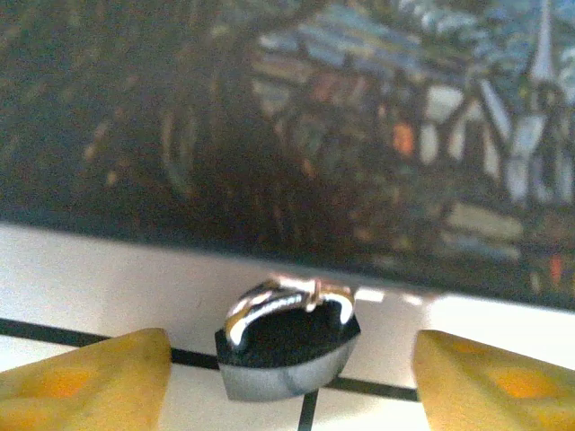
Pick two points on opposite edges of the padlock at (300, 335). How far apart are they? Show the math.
True span ≈ 3.5 cm
Edges: (216, 346), (360, 328)
Span in pixels = √((360 − 216)² + (346 − 328)²) = 145 px
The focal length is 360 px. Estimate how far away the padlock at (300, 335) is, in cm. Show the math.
Distance = focal length × true span ÷ span in pixels = 360 × 3.5 ÷ 145 = 8.7 cm
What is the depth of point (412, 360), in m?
0.096
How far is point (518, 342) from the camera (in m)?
0.118
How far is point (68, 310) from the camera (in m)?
0.092
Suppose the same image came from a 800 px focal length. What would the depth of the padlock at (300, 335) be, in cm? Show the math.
Distance = focal length × true span ÷ span in pixels = 800 × 3.5 ÷ 145 = 19.3 cm
